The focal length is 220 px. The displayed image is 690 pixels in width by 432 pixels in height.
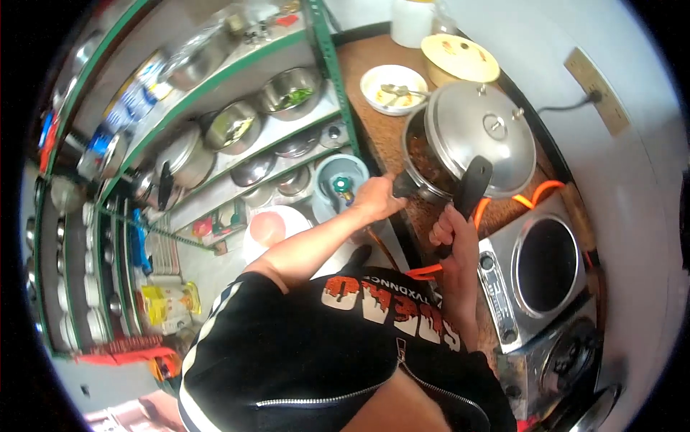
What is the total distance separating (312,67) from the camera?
0.76 metres

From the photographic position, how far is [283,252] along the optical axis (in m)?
0.34

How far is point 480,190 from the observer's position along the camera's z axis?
33.0 centimetres

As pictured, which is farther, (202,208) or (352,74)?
(202,208)

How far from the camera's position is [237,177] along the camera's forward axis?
1016mm

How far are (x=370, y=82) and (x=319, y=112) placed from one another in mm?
293

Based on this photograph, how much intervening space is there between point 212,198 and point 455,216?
122.1 cm

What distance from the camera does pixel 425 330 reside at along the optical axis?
0.25 m

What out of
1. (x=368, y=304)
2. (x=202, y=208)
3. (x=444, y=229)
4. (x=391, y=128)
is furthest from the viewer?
(x=202, y=208)

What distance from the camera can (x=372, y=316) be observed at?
9.67 inches

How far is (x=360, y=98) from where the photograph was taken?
2.104 ft

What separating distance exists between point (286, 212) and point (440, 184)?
2.770 ft

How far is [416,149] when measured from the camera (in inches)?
22.21

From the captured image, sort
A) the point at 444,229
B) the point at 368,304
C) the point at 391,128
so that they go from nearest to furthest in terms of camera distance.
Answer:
the point at 368,304 → the point at 444,229 → the point at 391,128

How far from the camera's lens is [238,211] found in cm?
119.7

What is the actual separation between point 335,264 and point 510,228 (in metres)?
1.04

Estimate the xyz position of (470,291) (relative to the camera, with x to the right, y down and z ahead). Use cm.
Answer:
(18.4, 11.9, 31.7)

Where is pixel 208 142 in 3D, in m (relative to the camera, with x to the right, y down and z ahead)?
(-0.636, -0.322, 0.745)

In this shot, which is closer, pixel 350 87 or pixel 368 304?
pixel 368 304

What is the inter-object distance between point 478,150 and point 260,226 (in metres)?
0.92

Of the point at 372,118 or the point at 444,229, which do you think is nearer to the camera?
the point at 444,229

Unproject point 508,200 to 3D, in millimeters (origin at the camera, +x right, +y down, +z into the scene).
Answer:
(447, -52, 552)

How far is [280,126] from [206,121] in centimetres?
34.1
